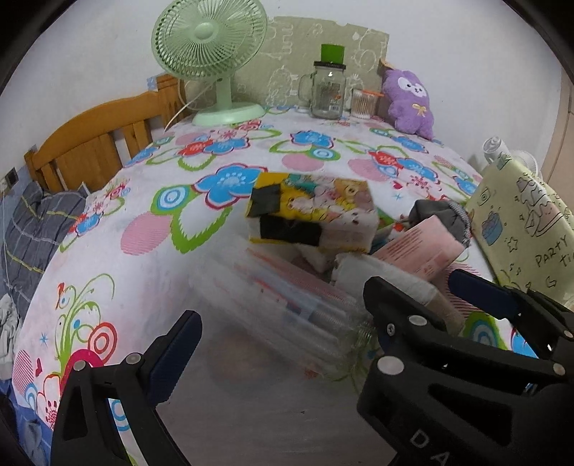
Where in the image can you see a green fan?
(212, 54)

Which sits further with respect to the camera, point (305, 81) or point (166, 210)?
point (305, 81)

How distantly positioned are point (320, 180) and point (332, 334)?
0.09m

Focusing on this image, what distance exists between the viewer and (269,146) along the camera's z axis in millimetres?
300

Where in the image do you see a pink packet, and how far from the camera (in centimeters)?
(423, 251), 13.3 centimeters

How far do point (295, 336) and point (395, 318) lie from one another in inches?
2.04

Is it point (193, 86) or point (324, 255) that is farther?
point (193, 86)

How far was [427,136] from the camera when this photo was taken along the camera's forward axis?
16.89 inches

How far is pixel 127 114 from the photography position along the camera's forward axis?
17.22 inches

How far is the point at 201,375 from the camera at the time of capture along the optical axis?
100 mm

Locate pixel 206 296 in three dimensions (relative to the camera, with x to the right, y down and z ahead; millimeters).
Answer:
(-51, 28, 126)

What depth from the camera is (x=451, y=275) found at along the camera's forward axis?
130 mm

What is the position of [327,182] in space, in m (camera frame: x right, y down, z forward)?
(0.024, -0.043, 0.134)

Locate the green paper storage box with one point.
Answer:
(524, 222)

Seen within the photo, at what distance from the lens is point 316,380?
4.02 inches

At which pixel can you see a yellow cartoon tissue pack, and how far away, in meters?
(312, 212), 0.117 meters

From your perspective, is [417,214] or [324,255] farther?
[417,214]

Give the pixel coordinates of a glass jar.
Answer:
[328, 90]

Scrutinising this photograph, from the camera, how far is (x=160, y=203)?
7.98 inches

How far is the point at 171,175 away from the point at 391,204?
26.5 centimetres

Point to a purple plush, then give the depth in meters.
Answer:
(409, 104), 0.396 meters

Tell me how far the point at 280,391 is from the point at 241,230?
124mm

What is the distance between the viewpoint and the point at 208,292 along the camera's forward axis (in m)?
0.12
